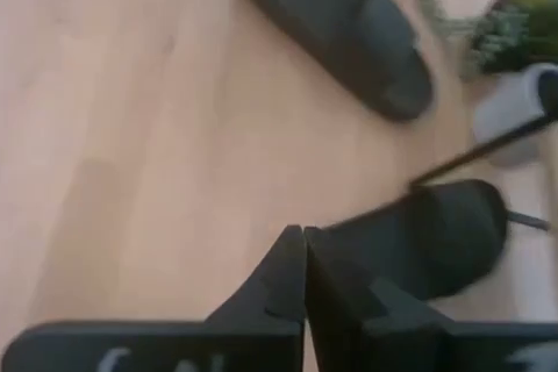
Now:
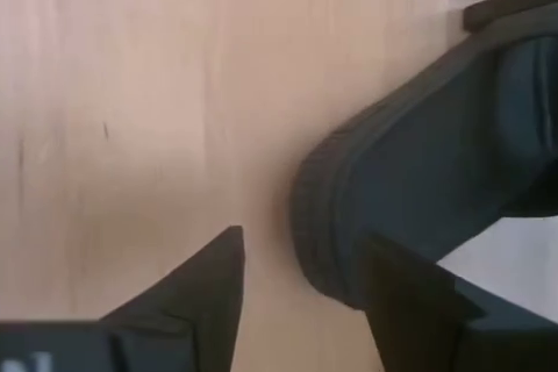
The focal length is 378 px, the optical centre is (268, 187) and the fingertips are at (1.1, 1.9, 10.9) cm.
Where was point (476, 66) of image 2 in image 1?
[404, 203]
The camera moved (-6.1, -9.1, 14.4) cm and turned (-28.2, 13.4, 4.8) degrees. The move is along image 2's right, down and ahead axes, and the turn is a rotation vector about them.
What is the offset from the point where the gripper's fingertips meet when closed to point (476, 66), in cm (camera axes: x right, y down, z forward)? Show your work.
Same point in image 1: (404, 203)
Lens distortion: small
Without the rotation = (404, 203) rotated by (28.2, -13.4, -4.8) degrees = (311, 0)
Disparity in x = 311 - 476 = -165 px
Pixels from centre = 311 - 268 = 43 px
Depth = (focal length * move right - pixels from centre * move ahead) / disparity = (378 * (-6.1) - 43 * 14.4) / (-165) = (-2305.8 - 619.2) / (-165) = -2925 / (-165) = 17.7 cm
Right of the camera = (x - centre x) * depth / focal length = (476 - 268) * 17.7 / 378 = 9.7 cm
Down from the camera = (y - centre y) * depth / focal length = (66 - 187) * 17.7 / 378 = -5.7 cm
From the fingertips = (right, down, depth) - fingertips = (9.7, -5.7, 17.7) - (1.1, 1.9, 10.9) = (8.6, -7.6, 6.8) cm
Between the fingers? no
